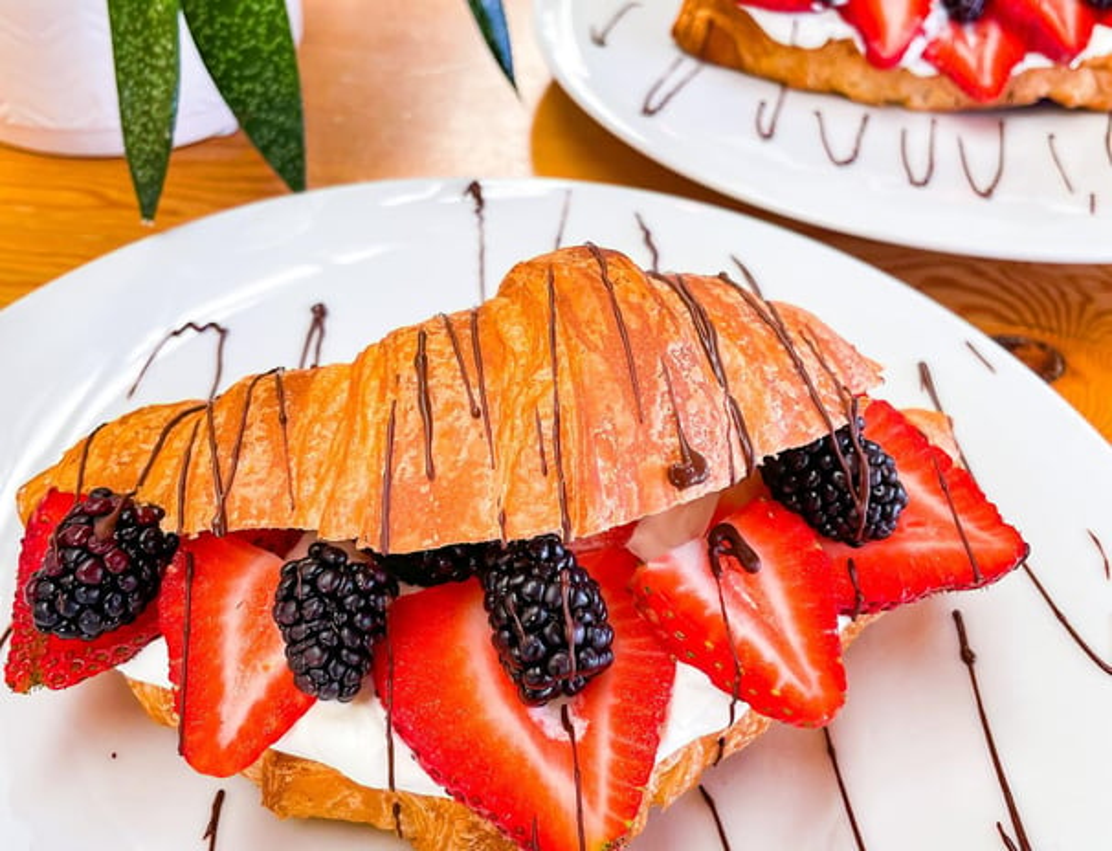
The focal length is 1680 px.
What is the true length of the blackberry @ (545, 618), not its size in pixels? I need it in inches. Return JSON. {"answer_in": 1.1}
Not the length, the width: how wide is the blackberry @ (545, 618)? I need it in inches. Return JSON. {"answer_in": 0.8}
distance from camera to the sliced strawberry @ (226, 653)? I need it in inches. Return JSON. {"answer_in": 11.6}
